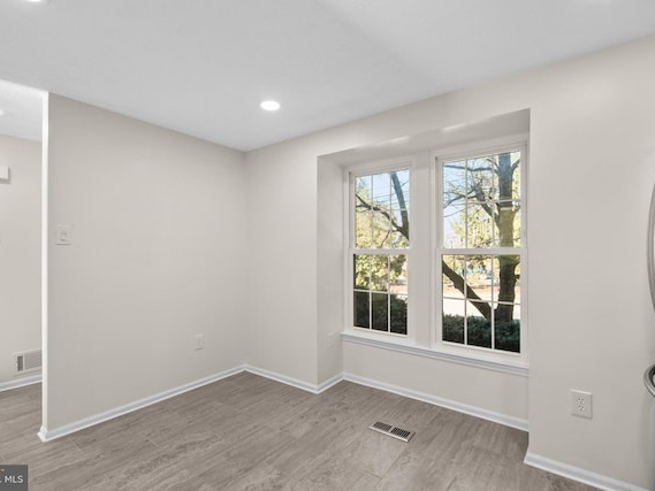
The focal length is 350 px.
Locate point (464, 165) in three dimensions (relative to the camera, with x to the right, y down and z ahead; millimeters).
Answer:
(1115, -660, 2862)

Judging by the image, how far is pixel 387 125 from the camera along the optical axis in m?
2.74

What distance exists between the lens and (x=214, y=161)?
343 cm

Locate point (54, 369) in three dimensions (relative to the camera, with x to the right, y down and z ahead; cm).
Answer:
(-187, 85, 230)

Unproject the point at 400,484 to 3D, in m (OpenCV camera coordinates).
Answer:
(0.40, 1.32, 1.91)

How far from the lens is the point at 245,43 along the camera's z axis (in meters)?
1.80

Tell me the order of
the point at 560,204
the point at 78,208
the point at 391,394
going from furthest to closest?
the point at 391,394, the point at 78,208, the point at 560,204

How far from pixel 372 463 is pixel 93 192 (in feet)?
8.77

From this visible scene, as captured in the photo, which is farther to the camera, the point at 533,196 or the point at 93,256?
the point at 93,256

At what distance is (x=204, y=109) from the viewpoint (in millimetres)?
2634

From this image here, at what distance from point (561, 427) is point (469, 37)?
2205 millimetres

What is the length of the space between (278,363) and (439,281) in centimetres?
175

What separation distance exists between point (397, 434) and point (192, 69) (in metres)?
2.71

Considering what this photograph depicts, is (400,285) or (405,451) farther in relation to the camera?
(400,285)

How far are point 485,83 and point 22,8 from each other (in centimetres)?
253

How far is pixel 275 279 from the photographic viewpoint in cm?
347

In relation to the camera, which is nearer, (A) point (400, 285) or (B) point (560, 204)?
(B) point (560, 204)

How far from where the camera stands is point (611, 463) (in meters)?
1.88

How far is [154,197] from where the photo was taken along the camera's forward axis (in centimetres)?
291

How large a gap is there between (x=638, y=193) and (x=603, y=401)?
3.65ft

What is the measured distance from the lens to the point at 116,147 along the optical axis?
265cm

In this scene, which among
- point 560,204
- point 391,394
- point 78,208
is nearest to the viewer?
point 560,204

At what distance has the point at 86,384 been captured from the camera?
2.46 meters
